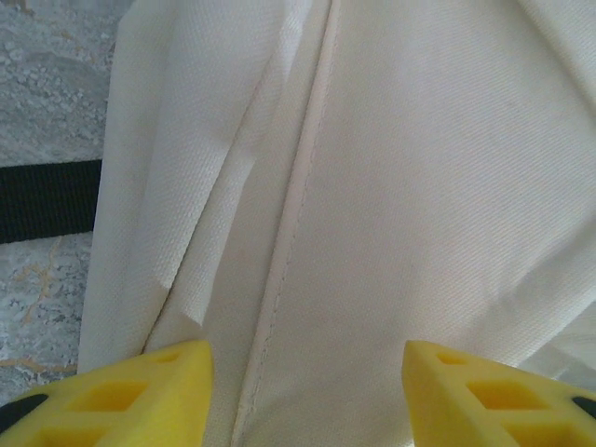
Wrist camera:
Q1. Of the point at (172, 342) and the black strap @ (47, 200), which is a longer way from the camera?
A1. The black strap @ (47, 200)

Q2. Between the point at (54, 99) and the black strap @ (47, 200), what's the distance?
A2. About 0.035 m

Q3. How far from the camera would you say the point at (134, 216) is?
A3. About 0.096 m

Q4. Which has the lower depth value, the point at (439, 289) or the point at (184, 339)?
A4. The point at (184, 339)

Q5. What's the depth to the point at (84, 83)?
A5. About 0.128 m

Q6. What's the depth of the point at (54, 99) in this frame?
A6. About 0.125 m

Q7. What is the depth value of the point at (215, 266)?
A7. About 0.091 m

Q8. Checking: how far is the point at (215, 266) from the point at (439, 289)?
A8. About 0.067 m

